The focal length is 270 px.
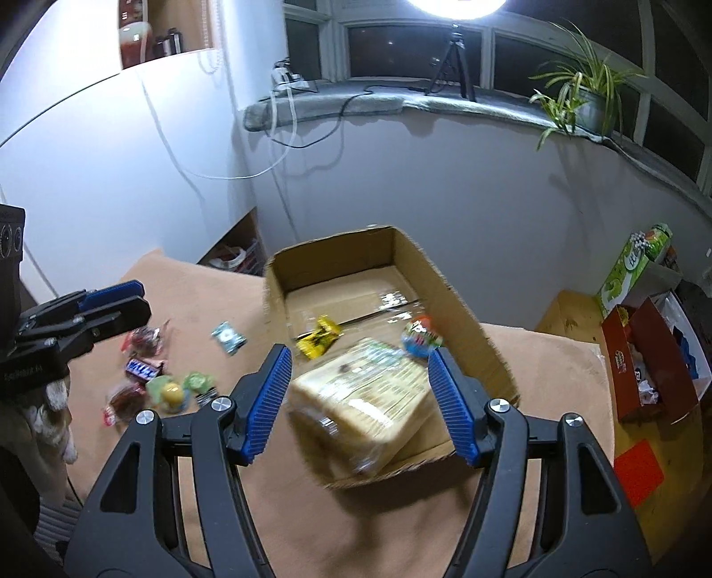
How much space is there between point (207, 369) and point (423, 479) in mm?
257

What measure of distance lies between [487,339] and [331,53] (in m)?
1.382

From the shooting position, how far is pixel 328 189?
0.699 m

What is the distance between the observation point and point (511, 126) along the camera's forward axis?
0.438m

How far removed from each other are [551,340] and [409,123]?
498 mm

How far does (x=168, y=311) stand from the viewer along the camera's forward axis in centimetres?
33.6

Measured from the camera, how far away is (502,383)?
195 mm

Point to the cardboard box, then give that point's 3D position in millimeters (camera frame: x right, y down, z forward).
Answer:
(467, 320), at (101, 37, 237)

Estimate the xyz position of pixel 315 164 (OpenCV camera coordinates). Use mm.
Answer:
(-109, -299, 657)

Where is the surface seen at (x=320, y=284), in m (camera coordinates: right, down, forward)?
(-0.049, 0.005, 0.354)

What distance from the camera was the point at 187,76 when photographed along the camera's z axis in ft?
1.331

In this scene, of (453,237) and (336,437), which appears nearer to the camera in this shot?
(336,437)

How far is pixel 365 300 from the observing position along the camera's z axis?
12.97 inches

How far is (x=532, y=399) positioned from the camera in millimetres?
222

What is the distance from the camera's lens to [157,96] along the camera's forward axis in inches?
14.18

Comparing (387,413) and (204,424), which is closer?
(204,424)

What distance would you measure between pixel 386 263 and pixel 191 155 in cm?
53.9

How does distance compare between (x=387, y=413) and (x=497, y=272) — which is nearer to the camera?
(x=387, y=413)
